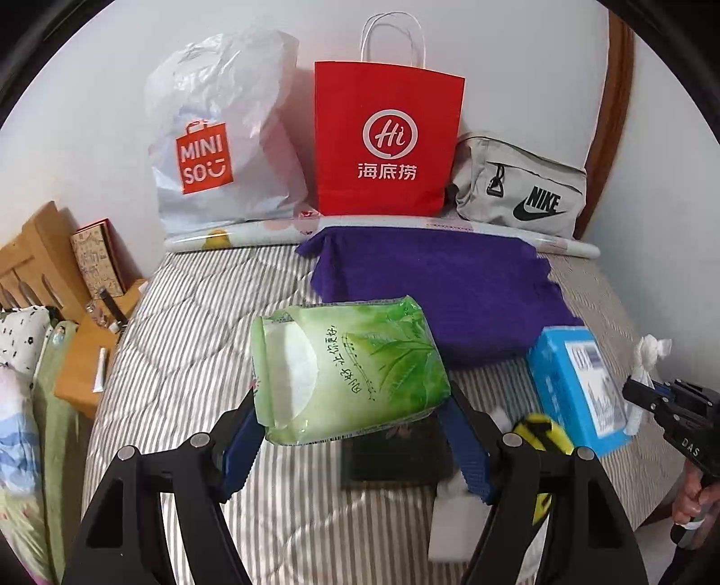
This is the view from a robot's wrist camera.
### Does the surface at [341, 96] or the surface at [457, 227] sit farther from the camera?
surface at [457, 227]

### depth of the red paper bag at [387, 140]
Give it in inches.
14.3

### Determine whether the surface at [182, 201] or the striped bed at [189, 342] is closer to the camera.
striped bed at [189, 342]

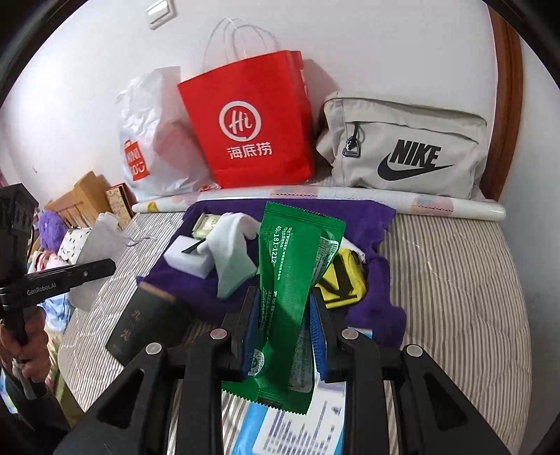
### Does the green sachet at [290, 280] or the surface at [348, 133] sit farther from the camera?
surface at [348, 133]

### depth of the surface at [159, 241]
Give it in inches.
16.2

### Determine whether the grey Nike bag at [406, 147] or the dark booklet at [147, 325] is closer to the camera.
dark booklet

